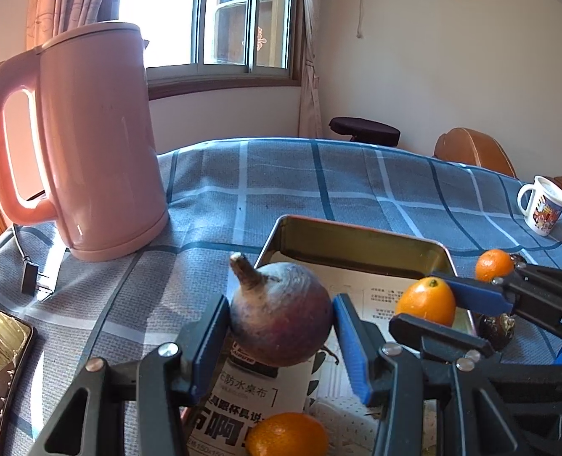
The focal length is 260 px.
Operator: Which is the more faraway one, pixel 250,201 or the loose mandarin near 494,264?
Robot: Pixel 250,201
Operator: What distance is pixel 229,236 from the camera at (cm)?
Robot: Around 25.6 cm
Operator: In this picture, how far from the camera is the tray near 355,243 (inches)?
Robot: Around 8.5 in
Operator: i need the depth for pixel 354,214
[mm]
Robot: Around 309 mm
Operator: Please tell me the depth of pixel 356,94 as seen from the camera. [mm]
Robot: Around 2161 mm
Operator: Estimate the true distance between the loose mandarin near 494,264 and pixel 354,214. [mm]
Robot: Around 180 mm
